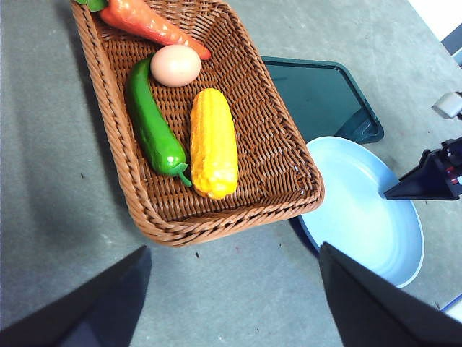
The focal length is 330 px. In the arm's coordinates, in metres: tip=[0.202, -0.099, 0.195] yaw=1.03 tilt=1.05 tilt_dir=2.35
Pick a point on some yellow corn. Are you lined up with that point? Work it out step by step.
Yellow corn: at (214, 144)
Where the gripper would land, going straight down: (146, 341)
Error right in the picture: about 0.026 m
Error up in the picture: about 0.155 m
Picture right, in the arm's axes = (cos(yaw), sin(yaw)) = (cos(1.03), sin(1.03)) = (0.515, 0.857)
Picture up, in the arm's axes = (-sin(yaw), cos(yaw)) = (-0.857, 0.515)
Move = error right * picture right + error up * picture up = 0.026 * (0.515, 0.857) + 0.155 * (-0.857, 0.515) = (-0.119, 0.102) m
Goal = tip + move = (0.202, -0.099) + (-0.119, 0.102) = (0.083, 0.003) m
Distance to move = sqrt((-0.119)^2 + 0.102^2) = 0.157 m
Lined up (within 0.02 m)? 0.157 >= 0.02, so no
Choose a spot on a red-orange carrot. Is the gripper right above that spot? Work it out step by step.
Red-orange carrot: at (148, 22)
Where the gripper would land, going straight down: (146, 341)
Error right in the picture: about -0.060 m
Error up in the picture: about 0.284 m
Picture right, in the arm's axes = (cos(yaw), sin(yaw)) = (cos(1.03), sin(1.03)) = (0.515, 0.857)
Picture up, in the arm's axes = (-sin(yaw), cos(yaw)) = (-0.857, 0.515)
Move = error right * picture right + error up * picture up = -0.060 * (0.515, 0.857) + 0.284 * (-0.857, 0.515) = (-0.274, 0.095) m
Goal = tip + move = (0.202, -0.099) + (-0.274, 0.095) = (-0.072, -0.004) m
Distance to move = sqrt((-0.274)^2 + 0.095^2) = 0.290 m
Lined up (within 0.02 m)? 0.290 >= 0.02, so no
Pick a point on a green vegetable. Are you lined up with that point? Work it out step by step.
Green vegetable: at (152, 126)
Where the gripper would land, going straight down: (146, 341)
Error right in the picture: about -0.032 m
Error up in the picture: about 0.170 m
Picture right, in the arm's axes = (cos(yaw), sin(yaw)) = (cos(1.03), sin(1.03)) = (0.515, 0.857)
Picture up, in the arm's axes = (-sin(yaw), cos(yaw)) = (-0.857, 0.515)
Move = error right * picture right + error up * picture up = -0.032 * (0.515, 0.857) + 0.170 * (-0.857, 0.515) = (-0.162, 0.060) m
Goal = tip + move = (0.202, -0.099) + (-0.162, 0.060) = (0.040, -0.039) m
Distance to move = sqrt((-0.162)^2 + 0.060^2) = 0.173 m
Lined up (within 0.02 m)? 0.173 >= 0.02, so no
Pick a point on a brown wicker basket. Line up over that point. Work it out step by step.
Brown wicker basket: at (102, 108)
Where the gripper would land, going straight down: (146, 341)
Error right in the picture: about -0.074 m
Error up in the picture: about 0.151 m
Picture right, in the arm's axes = (cos(yaw), sin(yaw)) = (cos(1.03), sin(1.03)) = (0.515, 0.857)
Picture up, in the arm's axes = (-sin(yaw), cos(yaw)) = (-0.857, 0.515)
Move = error right * picture right + error up * picture up = -0.074 * (0.515, 0.857) + 0.151 * (-0.857, 0.515) = (-0.168, 0.014) m
Goal = tip + move = (0.202, -0.099) + (-0.168, 0.014) = (0.034, -0.085) m
Distance to move = sqrt((-0.168)^2 + 0.014^2) = 0.169 m
Already lined up (within 0.02 m)? 0.169 >= 0.02, so no
